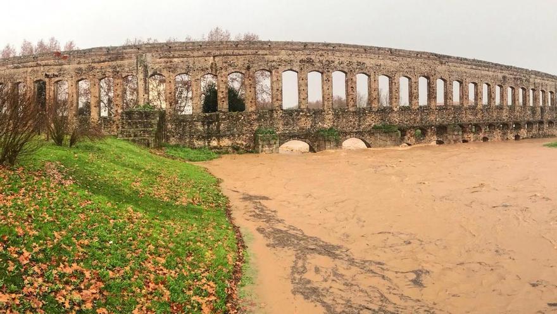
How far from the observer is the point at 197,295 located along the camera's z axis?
5.60 meters

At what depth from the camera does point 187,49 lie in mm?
23031

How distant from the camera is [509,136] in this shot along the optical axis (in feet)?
111

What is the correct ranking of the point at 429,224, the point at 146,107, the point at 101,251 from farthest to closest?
the point at 146,107, the point at 429,224, the point at 101,251

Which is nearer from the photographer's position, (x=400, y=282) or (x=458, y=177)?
(x=400, y=282)

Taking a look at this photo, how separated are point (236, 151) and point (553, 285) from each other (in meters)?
18.2

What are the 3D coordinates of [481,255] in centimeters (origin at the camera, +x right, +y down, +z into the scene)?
(414, 199, 754)

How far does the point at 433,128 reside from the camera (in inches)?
1116

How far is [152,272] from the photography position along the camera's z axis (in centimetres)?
584

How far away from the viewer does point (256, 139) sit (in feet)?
74.3

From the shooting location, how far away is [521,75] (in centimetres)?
3528

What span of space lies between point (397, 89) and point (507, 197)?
16768 millimetres

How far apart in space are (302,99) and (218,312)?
64.3 ft

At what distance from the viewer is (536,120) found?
37031 mm

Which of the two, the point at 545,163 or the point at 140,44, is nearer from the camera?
the point at 545,163

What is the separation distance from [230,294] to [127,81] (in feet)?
106

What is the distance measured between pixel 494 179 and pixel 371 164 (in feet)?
17.9

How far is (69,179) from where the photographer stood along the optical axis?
8430mm

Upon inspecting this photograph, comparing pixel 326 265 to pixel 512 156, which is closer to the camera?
pixel 326 265

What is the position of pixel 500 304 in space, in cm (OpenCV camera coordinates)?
(350, 231, 584)

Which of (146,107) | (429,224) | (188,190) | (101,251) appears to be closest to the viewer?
(101,251)

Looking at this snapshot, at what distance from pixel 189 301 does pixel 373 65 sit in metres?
23.5

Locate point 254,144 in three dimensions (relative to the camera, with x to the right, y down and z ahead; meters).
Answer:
(-1.47, -0.78, 22.88)
